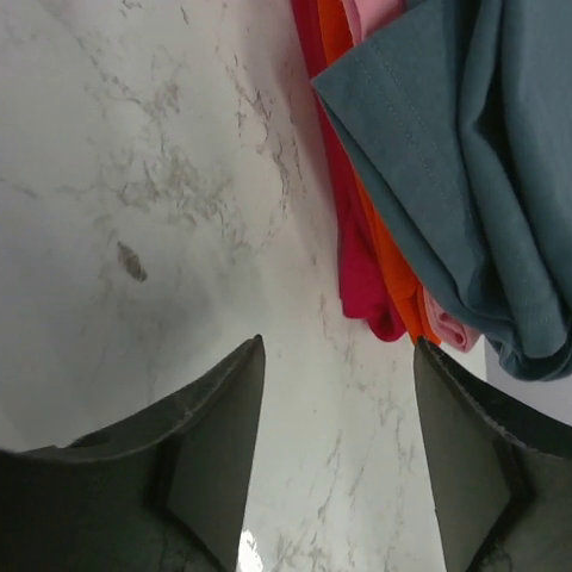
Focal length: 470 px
fingertips to the cloth located at x=471, y=107 under 9 inches? Reply YES or NO.

YES

